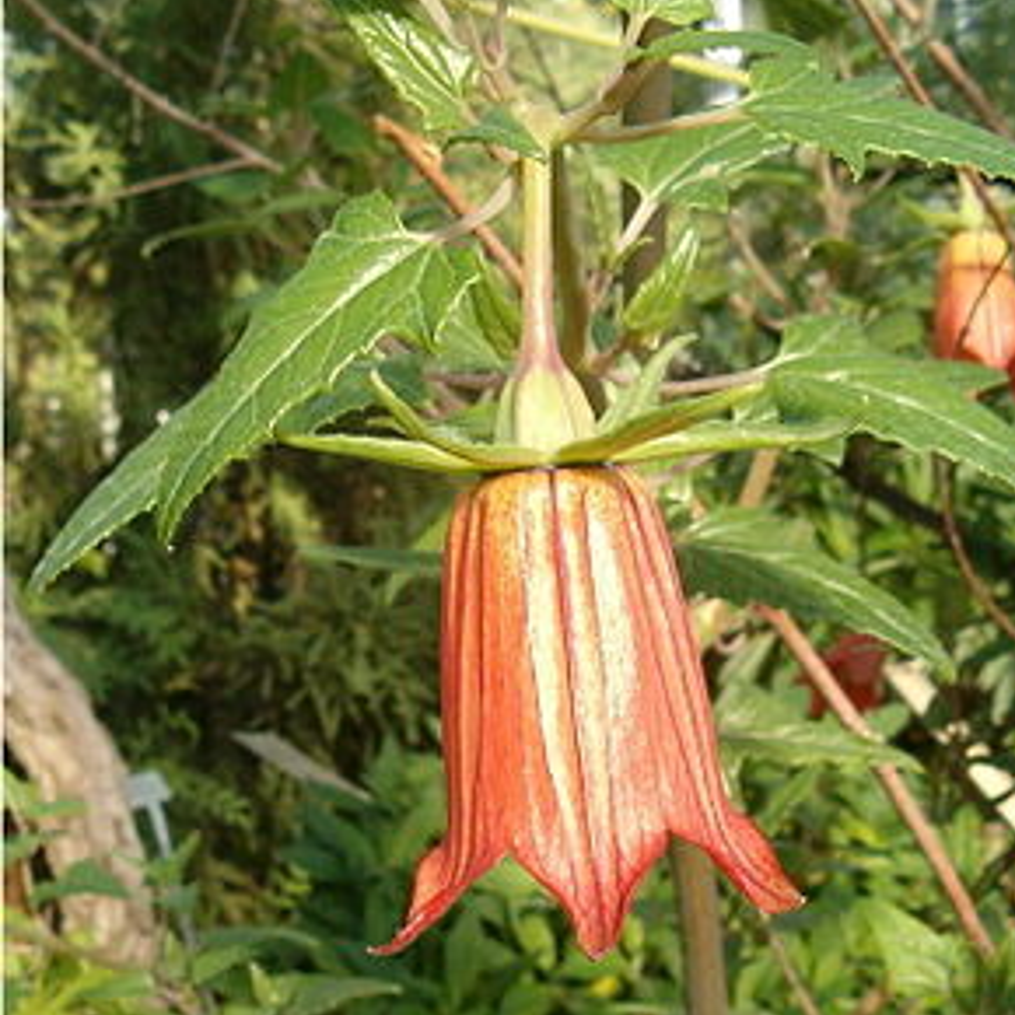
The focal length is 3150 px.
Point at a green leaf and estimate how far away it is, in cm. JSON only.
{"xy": [309, 341], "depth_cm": 30.1}
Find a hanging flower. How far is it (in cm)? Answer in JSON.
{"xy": [575, 705], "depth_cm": 31.6}
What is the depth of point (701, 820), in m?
0.32
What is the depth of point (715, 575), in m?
0.41
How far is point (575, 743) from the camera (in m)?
0.32
